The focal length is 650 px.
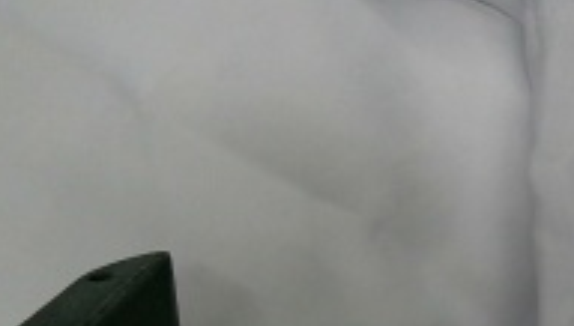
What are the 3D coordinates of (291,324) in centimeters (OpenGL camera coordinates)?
(0.1, -2.6, -10.2)

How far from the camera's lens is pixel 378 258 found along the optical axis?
105 mm

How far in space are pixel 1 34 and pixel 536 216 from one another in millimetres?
113

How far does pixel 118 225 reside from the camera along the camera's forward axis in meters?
0.118

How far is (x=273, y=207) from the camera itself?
0.374 ft

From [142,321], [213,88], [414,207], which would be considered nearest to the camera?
[142,321]

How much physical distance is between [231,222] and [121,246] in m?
0.019

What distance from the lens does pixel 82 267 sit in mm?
114

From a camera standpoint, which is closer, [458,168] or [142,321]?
[142,321]

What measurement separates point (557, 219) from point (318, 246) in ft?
0.128

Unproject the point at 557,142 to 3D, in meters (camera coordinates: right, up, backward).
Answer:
(0.042, 0.004, -0.098)

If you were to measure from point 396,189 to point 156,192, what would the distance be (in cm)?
4.2

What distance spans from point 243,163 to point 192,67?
0.083 feet

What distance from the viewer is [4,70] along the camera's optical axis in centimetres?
14.1

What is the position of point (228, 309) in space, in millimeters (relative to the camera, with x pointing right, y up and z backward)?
(-9, -24, -105)

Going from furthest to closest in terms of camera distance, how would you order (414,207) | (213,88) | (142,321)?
(213,88)
(414,207)
(142,321)

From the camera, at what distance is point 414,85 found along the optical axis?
0.404 ft

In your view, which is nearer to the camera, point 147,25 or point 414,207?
point 414,207

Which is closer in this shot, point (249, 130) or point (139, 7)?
point (249, 130)

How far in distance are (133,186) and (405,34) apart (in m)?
0.059

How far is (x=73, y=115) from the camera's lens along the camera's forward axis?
13.2cm

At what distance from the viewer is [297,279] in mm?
106

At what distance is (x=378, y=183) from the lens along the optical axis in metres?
0.113
